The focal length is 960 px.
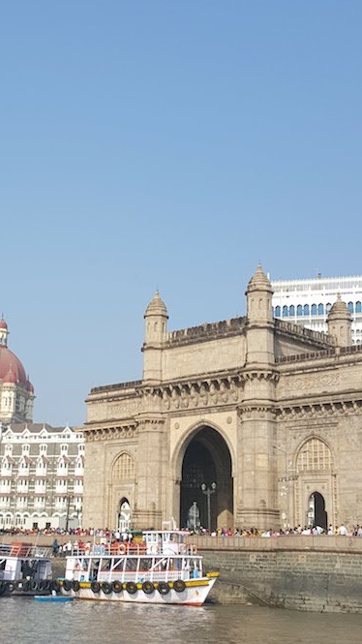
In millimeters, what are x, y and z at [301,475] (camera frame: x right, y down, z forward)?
(6185, 7942, 49765)

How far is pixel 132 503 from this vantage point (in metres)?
60.8

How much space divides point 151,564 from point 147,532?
352cm

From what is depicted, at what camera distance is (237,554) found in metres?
46.8

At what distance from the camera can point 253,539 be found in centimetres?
4635

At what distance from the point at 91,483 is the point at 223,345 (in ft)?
50.8

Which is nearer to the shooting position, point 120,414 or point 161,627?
point 161,627

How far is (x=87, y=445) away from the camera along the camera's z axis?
213 feet

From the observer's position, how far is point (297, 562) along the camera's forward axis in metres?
43.1

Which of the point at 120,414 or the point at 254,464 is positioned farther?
the point at 120,414

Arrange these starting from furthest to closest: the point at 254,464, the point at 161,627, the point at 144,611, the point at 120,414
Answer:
the point at 120,414, the point at 254,464, the point at 144,611, the point at 161,627

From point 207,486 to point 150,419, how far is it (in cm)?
793

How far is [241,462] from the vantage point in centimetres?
5142

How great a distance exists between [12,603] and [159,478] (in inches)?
587

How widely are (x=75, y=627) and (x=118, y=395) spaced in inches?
1230

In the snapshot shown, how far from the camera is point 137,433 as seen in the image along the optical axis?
58.7 m

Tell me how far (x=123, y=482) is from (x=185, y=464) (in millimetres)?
4319

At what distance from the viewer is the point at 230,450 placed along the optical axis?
53214 millimetres

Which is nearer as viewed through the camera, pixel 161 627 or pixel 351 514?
pixel 161 627

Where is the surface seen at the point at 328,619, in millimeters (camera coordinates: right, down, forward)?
(5814, 11784, 38087)

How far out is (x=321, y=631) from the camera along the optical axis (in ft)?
105

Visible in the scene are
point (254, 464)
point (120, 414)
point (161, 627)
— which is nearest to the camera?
point (161, 627)

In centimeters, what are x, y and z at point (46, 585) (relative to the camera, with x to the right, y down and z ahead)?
(-712, 1406, 5034)
